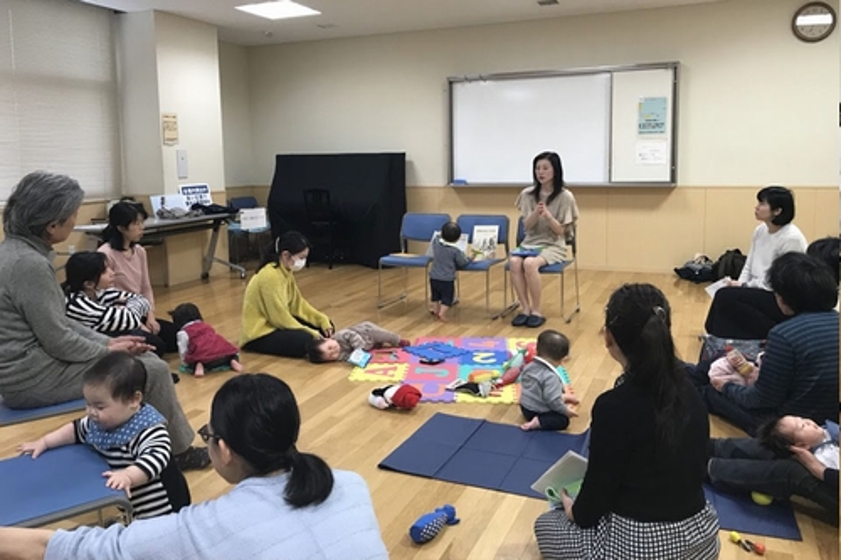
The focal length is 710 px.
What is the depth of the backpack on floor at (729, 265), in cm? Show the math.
Edges: (714, 264), (744, 264)
Actual size ≈ 29.9 cm
Apparent size = 744 - 714 = 30 px
Distance from the camera = focal length * actual size / apparent size = 710 * 29.9 / 30 = 707.6 cm
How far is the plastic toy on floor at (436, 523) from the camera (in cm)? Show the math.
Edges: (410, 538), (455, 509)
Actual size ≈ 18.7 cm
Apparent size = sqrt((455 - 410)^2 + (538 - 509)^2) = 54 px
Distance from the camera = focal length * actual size / apparent size = 710 * 18.7 / 54 = 245.9 cm
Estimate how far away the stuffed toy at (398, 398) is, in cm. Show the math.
Edges: (369, 397), (421, 397)
Actual size ≈ 27.4 cm
Apparent size = 421 - 369 = 52 px
Distance from the camera = focal length * actual size / apparent size = 710 * 27.4 / 52 = 374.1 cm
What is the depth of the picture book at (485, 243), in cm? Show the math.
Edges: (485, 225), (485, 259)
Actual size ≈ 29.3 cm
Apparent size = 259 - 225 = 34 px
Distance from the camera = focal length * actual size / apparent size = 710 * 29.3 / 34 = 611.9 cm
